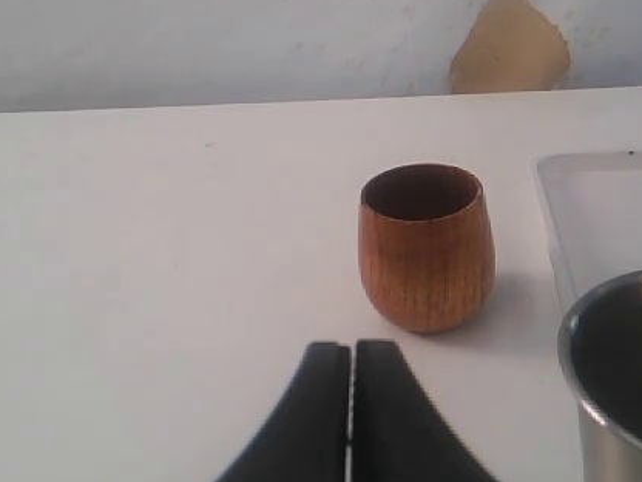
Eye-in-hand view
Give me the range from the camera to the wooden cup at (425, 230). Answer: Somewhere near 38 centimeters.
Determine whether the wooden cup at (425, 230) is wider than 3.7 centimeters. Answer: Yes
